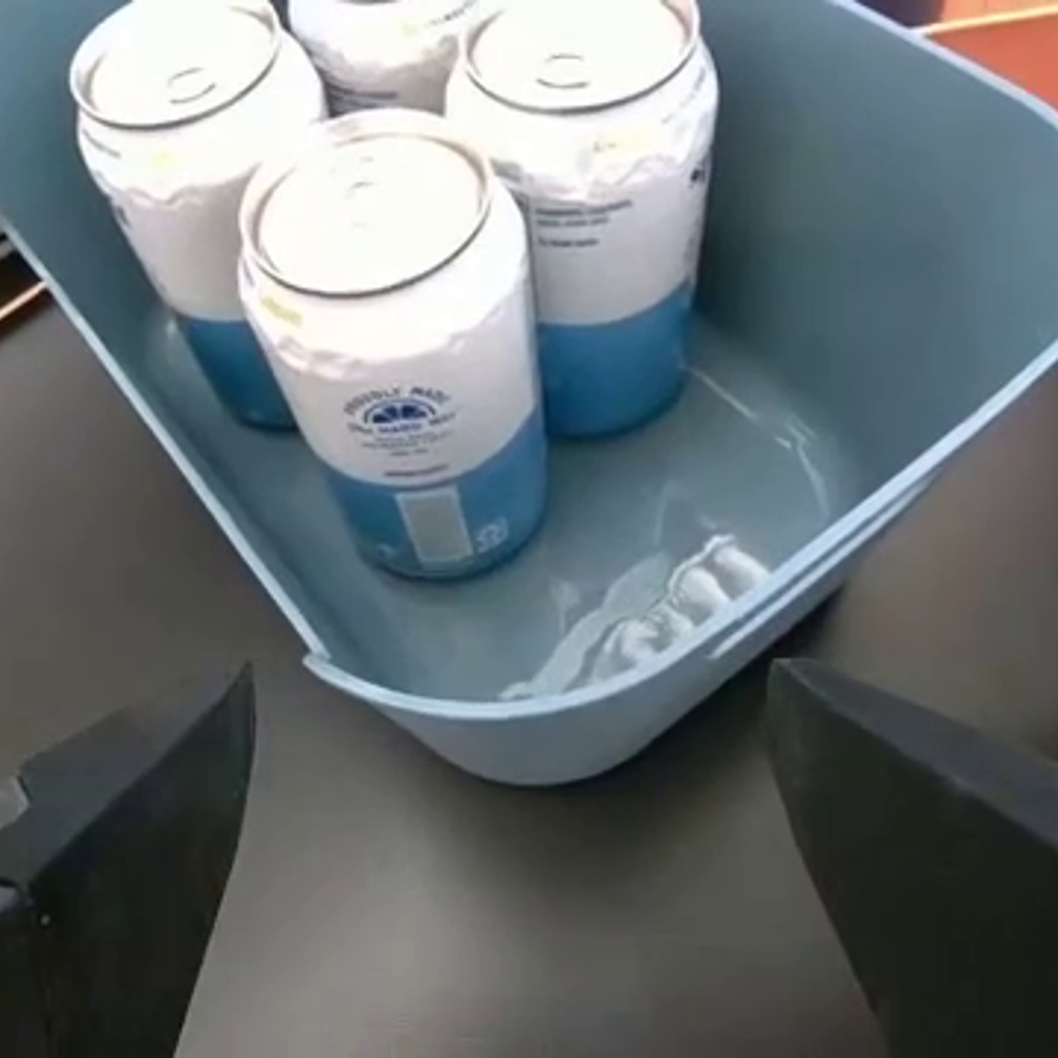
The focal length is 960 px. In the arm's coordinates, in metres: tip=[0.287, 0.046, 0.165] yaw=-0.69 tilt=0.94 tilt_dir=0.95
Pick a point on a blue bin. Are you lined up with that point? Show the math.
Blue bin: at (915, 248)
Going straight down, the gripper lands at: (525, 958)
Offset right in the picture: about 0.103 m
Offset up in the picture: about 0.139 m
Picture right, in the arm's axes = (cos(yaw), sin(yaw)) = (cos(-0.69), sin(-0.69)) = (0.771, -0.637)
Picture up, in the arm's axes = (-sin(yaw), cos(yaw)) = (0.637, 0.771)
Move = offset right * picture right + offset up * picture up = 0.103 * (0.771, -0.637) + 0.139 * (0.637, 0.771) = (0.168, 0.042) m
Target = tip + move = (0.287, 0.046) + (0.168, 0.042) = (0.455, 0.088) m
Distance to move = sqrt(0.168^2 + 0.042^2) = 0.173 m
Lined up (within 0.02 m)? 0.173 >= 0.02, so no
